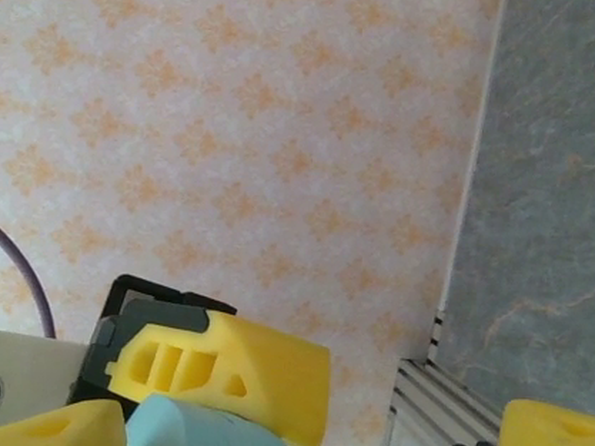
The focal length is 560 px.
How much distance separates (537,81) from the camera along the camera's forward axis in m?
0.612

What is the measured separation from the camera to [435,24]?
768 millimetres

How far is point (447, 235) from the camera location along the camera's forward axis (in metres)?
0.814

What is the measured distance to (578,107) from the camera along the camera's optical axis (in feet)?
1.787

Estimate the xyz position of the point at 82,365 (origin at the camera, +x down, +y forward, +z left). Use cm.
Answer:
(4.3, 17.1, 6.5)

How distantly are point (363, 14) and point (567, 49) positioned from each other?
274 millimetres

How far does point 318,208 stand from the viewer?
758 mm

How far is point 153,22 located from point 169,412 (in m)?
0.653

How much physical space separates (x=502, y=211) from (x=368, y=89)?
0.818ft

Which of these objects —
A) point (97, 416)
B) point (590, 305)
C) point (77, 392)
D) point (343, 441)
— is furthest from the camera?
point (343, 441)

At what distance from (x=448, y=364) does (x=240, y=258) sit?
29.9 cm

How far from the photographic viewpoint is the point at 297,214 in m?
0.751

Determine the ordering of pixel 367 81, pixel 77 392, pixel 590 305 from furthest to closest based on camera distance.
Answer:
1. pixel 367 81
2. pixel 590 305
3. pixel 77 392

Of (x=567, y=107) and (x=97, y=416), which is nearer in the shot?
(x=97, y=416)

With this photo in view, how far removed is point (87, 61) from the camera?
661 millimetres

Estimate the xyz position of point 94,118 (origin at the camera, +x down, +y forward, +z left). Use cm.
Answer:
(-12.5, 67.0, 24.2)

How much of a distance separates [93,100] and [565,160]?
53.3 centimetres

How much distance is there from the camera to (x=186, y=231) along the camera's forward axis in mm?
716

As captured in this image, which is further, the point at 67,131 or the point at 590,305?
the point at 67,131

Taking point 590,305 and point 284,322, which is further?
point 284,322

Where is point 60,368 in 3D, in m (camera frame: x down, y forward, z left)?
(0.047, 0.183, 0.077)

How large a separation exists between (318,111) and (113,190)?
28.1cm

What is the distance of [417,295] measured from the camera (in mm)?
814
